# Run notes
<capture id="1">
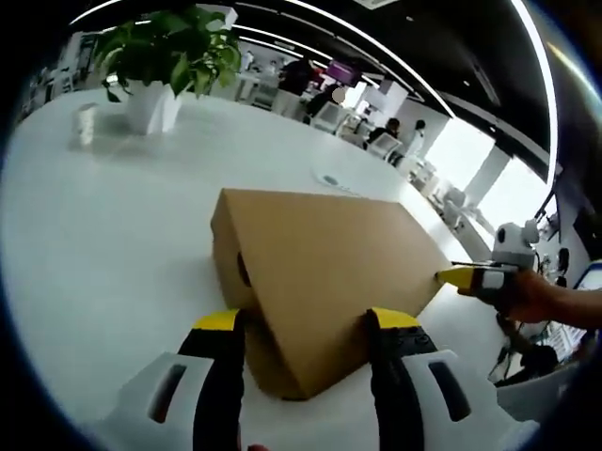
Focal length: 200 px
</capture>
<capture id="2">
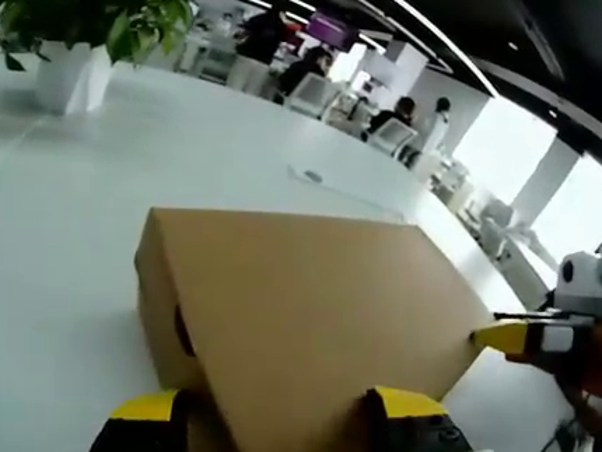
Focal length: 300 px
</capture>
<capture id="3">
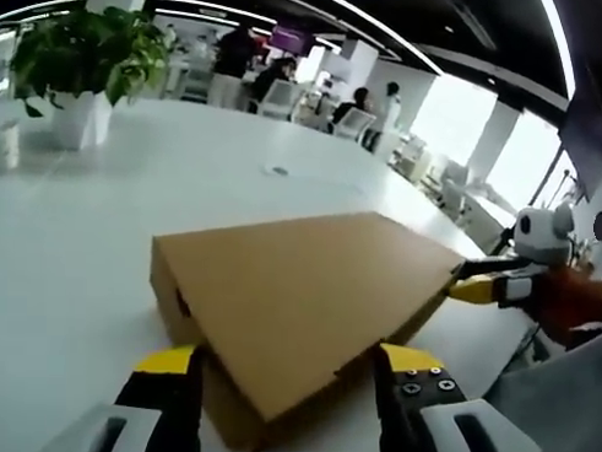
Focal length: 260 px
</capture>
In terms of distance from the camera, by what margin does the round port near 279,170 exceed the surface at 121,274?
About 37.9 centimetres

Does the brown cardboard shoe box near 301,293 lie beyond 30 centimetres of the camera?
No

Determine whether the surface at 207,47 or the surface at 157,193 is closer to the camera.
The surface at 157,193

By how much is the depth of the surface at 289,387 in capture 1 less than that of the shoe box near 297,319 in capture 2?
5.1 centimetres

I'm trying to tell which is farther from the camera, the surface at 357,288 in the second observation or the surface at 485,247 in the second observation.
The surface at 485,247 in the second observation

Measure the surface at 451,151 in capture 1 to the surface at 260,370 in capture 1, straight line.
About 603.8 centimetres

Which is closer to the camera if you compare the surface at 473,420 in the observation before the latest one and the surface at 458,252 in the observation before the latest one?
The surface at 473,420 in the observation before the latest one

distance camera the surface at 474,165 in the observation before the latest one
About 484.9 centimetres

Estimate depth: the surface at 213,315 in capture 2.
About 11.2 centimetres

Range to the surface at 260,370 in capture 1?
About 10.3 centimetres

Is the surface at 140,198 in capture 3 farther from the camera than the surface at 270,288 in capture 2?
Yes

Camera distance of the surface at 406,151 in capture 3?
About 466.9 centimetres

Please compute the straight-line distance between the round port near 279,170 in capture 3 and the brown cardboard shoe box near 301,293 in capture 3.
About 49.1 centimetres

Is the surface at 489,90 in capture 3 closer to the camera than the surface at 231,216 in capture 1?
No

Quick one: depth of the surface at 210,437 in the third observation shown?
About 14.4 centimetres

